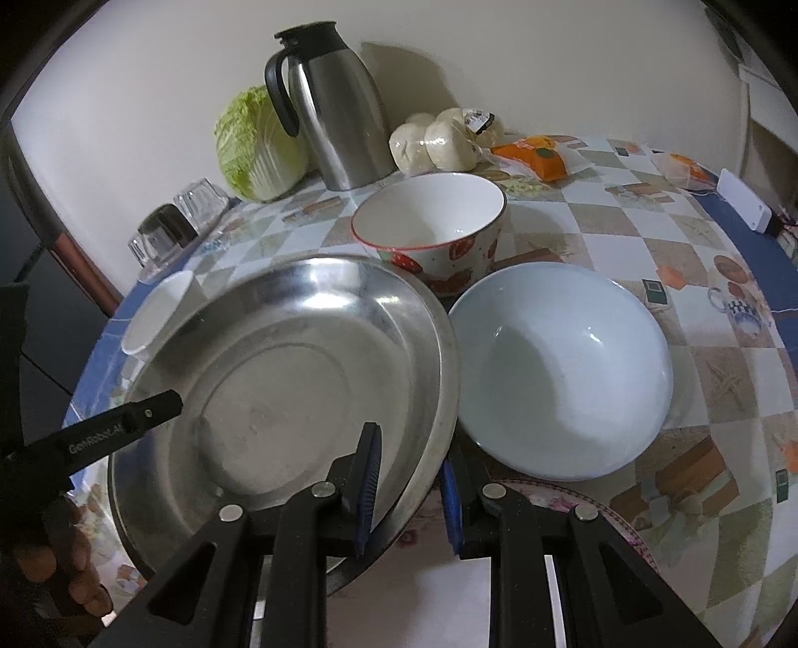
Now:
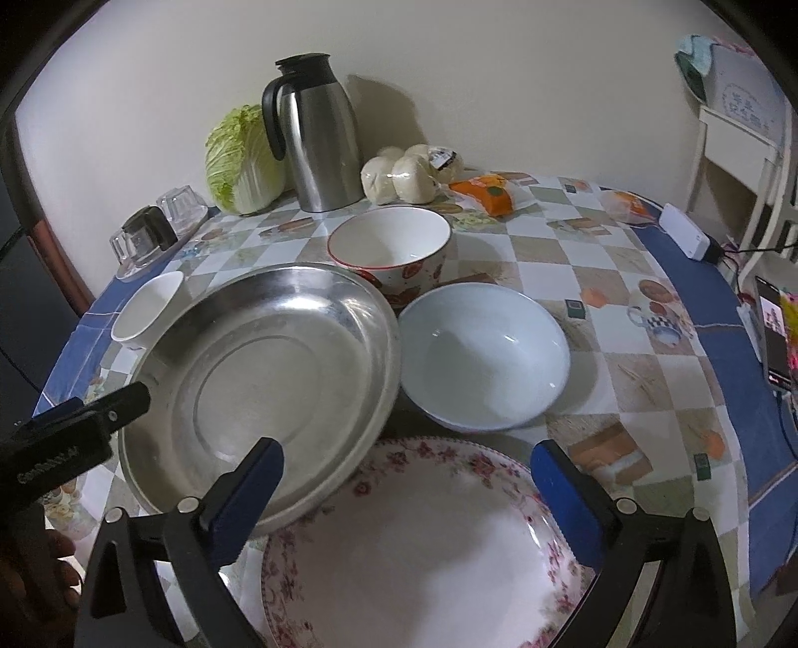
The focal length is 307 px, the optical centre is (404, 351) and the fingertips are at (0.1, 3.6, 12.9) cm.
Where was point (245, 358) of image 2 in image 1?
[258, 370]
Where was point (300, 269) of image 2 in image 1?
[323, 261]
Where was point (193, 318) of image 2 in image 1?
[200, 323]
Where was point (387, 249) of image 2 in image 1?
[427, 225]
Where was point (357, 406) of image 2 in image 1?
[398, 434]
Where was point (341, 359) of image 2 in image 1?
[375, 371]
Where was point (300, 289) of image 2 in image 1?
[324, 285]
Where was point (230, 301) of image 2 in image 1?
[242, 302]
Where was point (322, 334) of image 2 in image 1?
[351, 340]
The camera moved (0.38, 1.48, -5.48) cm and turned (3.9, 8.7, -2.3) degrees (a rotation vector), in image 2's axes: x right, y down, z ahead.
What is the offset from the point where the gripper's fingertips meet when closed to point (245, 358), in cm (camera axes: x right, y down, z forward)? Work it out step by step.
Same point in image 1: (258, 370)
Lens distortion: too large to triangulate
Depth by eye ≈ 23.5 cm
Right of the camera ≈ -13.5 cm
Down from the camera ≈ 0.6 cm
From the fingertips = (right, down, depth) - fingertips = (-13.5, 0.6, 23.5) - (0.1, 3.6, 12.9) = (-13.6, -3.0, 10.6) cm
Between the fingers? no
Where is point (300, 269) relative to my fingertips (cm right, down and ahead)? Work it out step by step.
Same point in image 1: (323, 261)
Lens distortion: too large to triangulate
Depth by eye ≈ 25.0 cm
Right of the camera ≈ -9.0 cm
Down from the camera ≈ -7.2 cm
From the fingertips = (right, down, depth) - fingertips = (-9.0, -7.2, 25.0) - (0.1, 3.6, 12.9) = (-9.1, -10.8, 12.1) cm
Between the fingers? no
